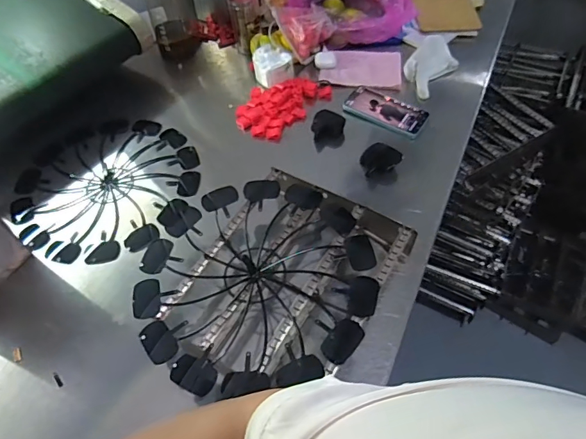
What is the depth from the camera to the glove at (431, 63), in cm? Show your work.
Edges: (446, 39), (406, 80)
Real size parallel to the image plane ≈ 12.3 cm
Size in the image = √((446 − 406)² + (80 − 39)²) = 57 px
Focal length ≈ 440 px
Depth = focal length × real size / size in the image = 440 × 12.3 / 57 = 94.9 cm
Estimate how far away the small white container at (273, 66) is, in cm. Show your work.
Edges: (269, 44), (269, 87)
Real size parallel to the image plane ≈ 9.4 cm
Size in the image = 87 − 44 = 43 px
Depth = focal length × real size / size in the image = 440 × 9.4 / 43 = 96.2 cm
